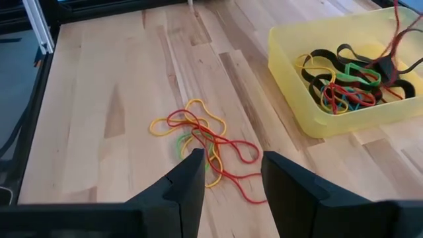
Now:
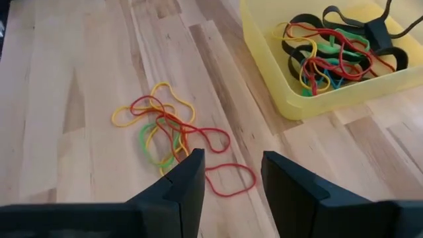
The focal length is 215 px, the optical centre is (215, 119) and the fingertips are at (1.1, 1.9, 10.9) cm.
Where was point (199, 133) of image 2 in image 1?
[231, 144]
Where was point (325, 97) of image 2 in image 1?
[345, 117]
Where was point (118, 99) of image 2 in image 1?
[155, 112]
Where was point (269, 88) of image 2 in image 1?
[293, 109]
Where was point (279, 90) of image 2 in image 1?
[304, 109]
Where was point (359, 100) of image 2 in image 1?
[375, 123]
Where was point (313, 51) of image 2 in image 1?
[332, 79]
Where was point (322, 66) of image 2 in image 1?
[341, 92]
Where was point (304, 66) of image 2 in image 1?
[324, 91]
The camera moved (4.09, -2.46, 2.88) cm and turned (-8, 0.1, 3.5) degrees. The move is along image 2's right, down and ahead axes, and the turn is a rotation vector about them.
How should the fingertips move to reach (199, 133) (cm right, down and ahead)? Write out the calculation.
Same point in image 1: (231, 144)
Lens distortion: small
Corrected for the turn = (231, 144) rotated by (8, -0.1, -3.5) degrees = (231, 113)
Parallax in x = 231 - 199 = 32 px
Pixels from centre = 231 - 215 = 16 px
Depth = (focal length * move right - pixels from centre * move ahead) / parallax = (215 * 4.09 - 16 * 2.88) / 32 = (879.35 - 46.08) / 32 = 833.27 / 32 = 26.0 cm
Right of the camera = (x - centre x) * depth / focal length = (199 - 215) * 26.0 / 215 = -1.9 cm
Down from the camera = (y - centre y) * depth / focal length = (133 - 119) * 26.0 / 215 = 1.7 cm
From the fingertips = (right, down, depth) - fingertips = (-1.9, 1.7, 26.0) - (1.1, 1.9, 10.9) = (-3.0, -0.2, 15.1) cm
Between the fingers? no
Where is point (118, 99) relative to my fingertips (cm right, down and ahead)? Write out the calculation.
Same point in image 1: (155, 112)
Lens distortion: small
Corrected for the turn = (155, 112) rotated by (8, -0.1, -3.5) degrees = (153, 85)
Parallax in x = 153 - 118 = 35 px
Pixels from centre = 153 - 215 = -62 px
Depth = (focal length * move right - pixels from centre * move ahead) / parallax = (215 * 4.09 - (-62) * 2.88) / 35 = (879.35 - (-178.56)) / 35 = 1057.91 / 35 = 30.2 cm
Right of the camera = (x - centre x) * depth / focal length = (118 - 215) * 30.2 / 215 = -13.6 cm
Down from the camera = (y - centre y) * depth / focal length = (99 - 119) * 30.2 / 215 = -2.8 cm
From the fingertips = (right, down, depth) - fingertips = (-13.6, -2.8, 30.2) - (1.1, 1.9, 10.9) = (-14.7, -4.7, 19.3) cm
Between the fingers? no
